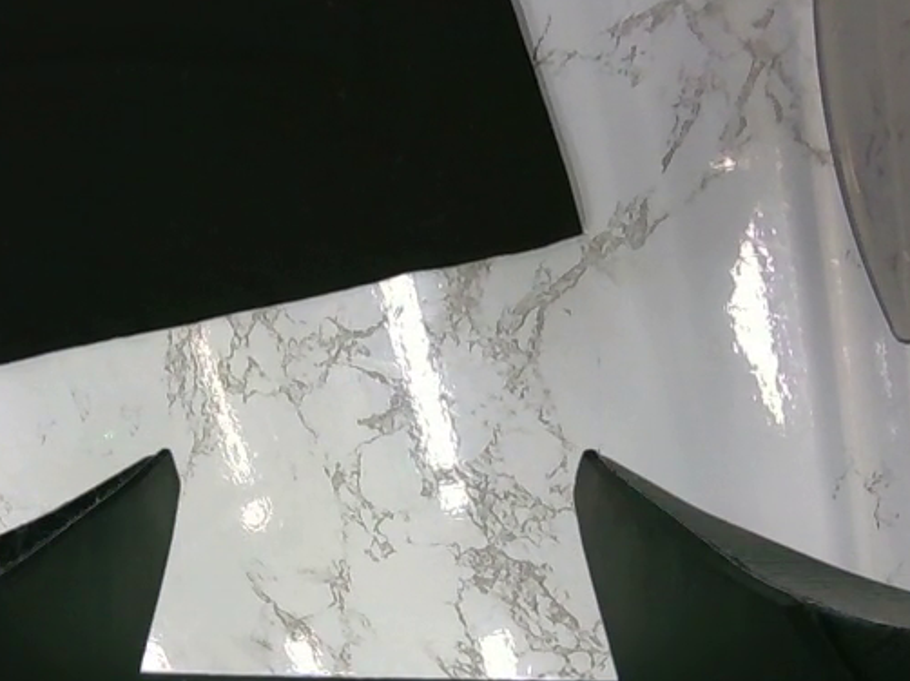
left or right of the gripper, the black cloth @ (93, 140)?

Left

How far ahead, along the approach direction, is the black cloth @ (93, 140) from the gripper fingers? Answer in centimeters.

14.6 cm

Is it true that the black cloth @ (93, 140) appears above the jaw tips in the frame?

Yes

